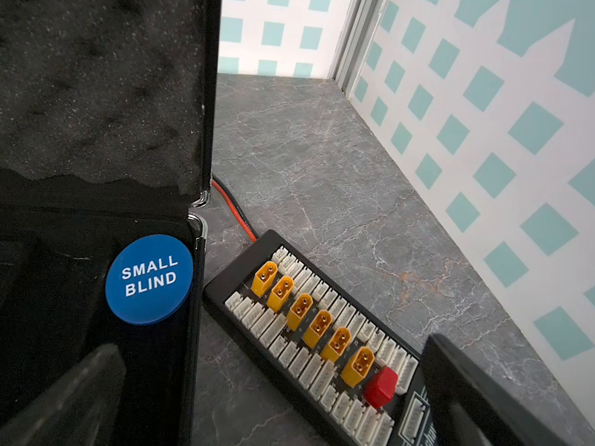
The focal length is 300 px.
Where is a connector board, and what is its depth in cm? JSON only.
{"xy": [325, 353], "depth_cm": 19.4}
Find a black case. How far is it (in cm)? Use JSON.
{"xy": [27, 240], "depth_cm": 19.4}
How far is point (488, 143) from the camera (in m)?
0.29
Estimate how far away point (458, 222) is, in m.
0.32
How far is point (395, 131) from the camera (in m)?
0.40
